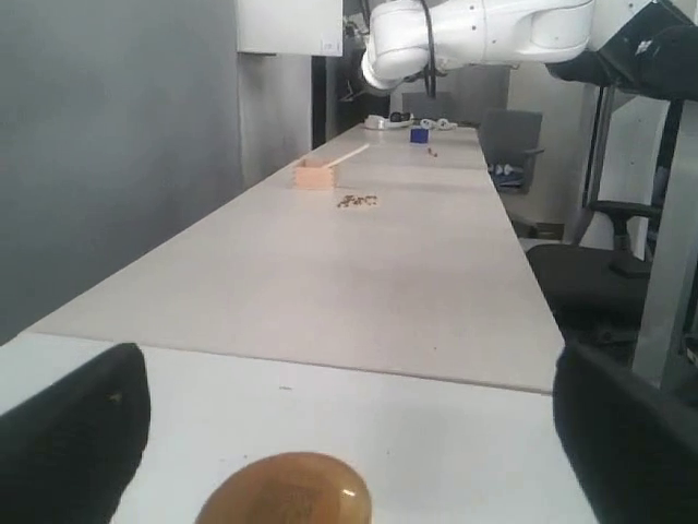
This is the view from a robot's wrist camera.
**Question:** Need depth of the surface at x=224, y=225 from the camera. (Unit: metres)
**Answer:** Around 1.13 meters.

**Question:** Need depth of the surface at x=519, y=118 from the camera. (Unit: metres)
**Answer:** Around 3.02 meters.

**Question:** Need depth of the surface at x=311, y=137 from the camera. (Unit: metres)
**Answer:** Around 2.99 meters.

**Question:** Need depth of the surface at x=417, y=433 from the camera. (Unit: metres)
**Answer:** Around 0.49 meters.

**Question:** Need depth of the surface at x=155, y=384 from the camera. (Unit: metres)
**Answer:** Around 0.57 meters.

